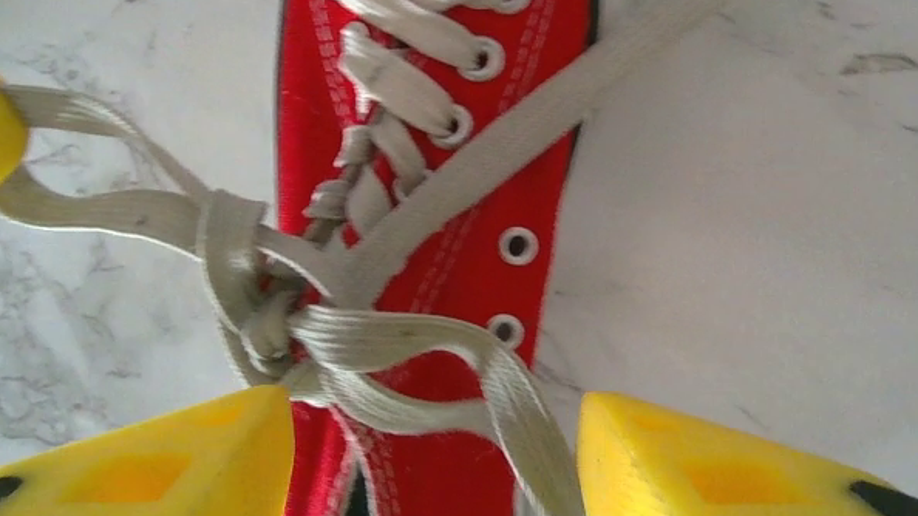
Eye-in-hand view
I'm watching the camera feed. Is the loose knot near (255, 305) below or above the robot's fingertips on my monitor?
above
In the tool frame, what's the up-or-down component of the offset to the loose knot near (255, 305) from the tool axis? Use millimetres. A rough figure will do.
up 3
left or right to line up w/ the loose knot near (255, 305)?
left
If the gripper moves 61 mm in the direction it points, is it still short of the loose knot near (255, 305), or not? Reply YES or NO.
NO
